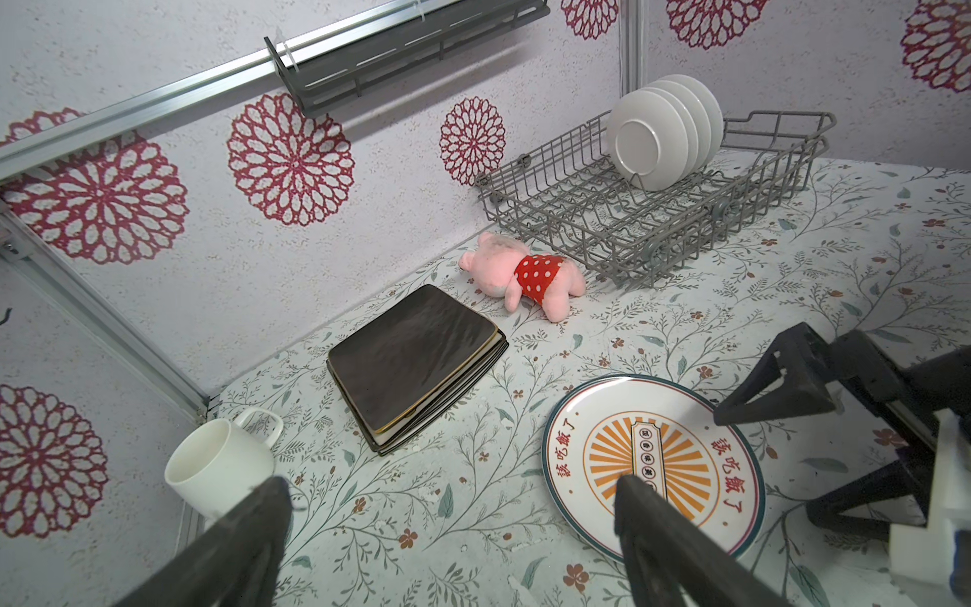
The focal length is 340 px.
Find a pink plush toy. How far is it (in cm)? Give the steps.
Position in the image: (510, 272)
Opposite edges: (509, 311), (530, 254)
Span in pixels = sqrt((530 - 509)^2 + (311 - 254)^2) = 61 px
True span ≈ 9.0 cm
Depth = focal length * true span / span in pixels = 340 * 9.0 / 61 = 50.2 cm
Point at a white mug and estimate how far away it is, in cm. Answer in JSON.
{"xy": [220, 462], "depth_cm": 39.6}
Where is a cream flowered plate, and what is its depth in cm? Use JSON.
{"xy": [632, 424], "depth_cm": 35.4}
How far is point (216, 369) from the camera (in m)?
0.682
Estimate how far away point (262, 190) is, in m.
0.606
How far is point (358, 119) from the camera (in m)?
0.636
